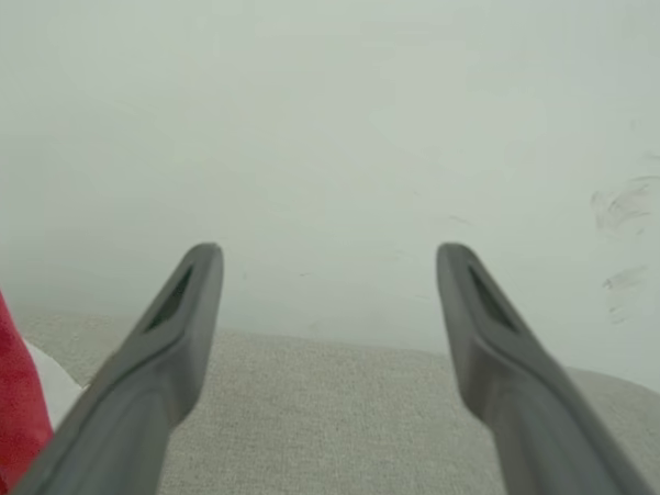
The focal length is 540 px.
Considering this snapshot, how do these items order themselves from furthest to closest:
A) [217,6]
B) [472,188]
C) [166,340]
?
[472,188]
[217,6]
[166,340]

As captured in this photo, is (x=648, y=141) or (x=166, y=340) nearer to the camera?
(x=166, y=340)

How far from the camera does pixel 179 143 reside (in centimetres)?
59.2

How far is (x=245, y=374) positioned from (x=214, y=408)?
48 millimetres

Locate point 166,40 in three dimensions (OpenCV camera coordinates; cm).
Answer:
(-17.3, -22.0, 55.4)

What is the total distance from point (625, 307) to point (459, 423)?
391mm

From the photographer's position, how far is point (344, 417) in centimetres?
36.7

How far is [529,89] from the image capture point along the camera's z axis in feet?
1.859

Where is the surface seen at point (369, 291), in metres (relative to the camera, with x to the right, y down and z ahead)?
(0.049, 0.053, 0.655)

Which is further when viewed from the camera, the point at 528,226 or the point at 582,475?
the point at 528,226

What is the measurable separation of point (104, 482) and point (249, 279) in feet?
1.929

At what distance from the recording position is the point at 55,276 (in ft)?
2.148

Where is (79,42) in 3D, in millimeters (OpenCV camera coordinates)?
(-267, -220, 556)

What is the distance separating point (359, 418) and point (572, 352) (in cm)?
42.3

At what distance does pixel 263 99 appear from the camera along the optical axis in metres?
0.574

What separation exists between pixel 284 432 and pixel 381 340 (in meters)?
0.350

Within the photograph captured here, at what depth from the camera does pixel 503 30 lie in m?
0.546

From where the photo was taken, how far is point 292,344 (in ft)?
1.535

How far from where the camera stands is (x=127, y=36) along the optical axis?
0.553 meters

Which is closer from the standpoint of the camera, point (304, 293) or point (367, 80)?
point (367, 80)

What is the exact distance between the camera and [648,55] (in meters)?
0.552

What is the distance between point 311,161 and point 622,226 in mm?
368

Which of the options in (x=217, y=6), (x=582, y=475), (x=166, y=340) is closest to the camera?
(x=582, y=475)
